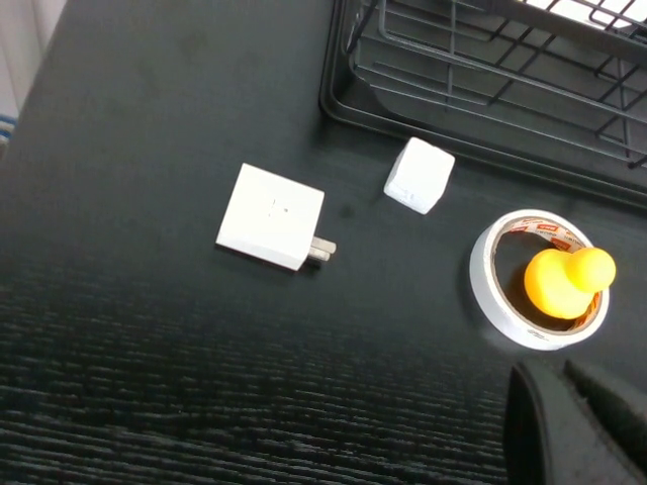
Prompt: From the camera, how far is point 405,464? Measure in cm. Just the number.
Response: 35.6

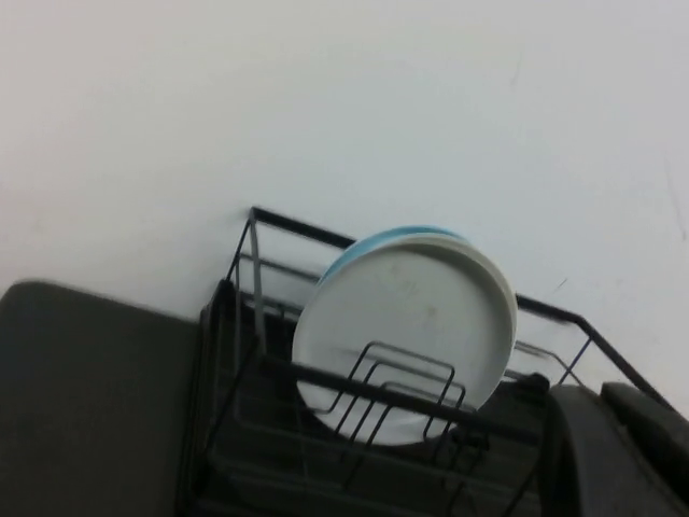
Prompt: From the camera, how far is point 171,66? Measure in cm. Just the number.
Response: 60.8

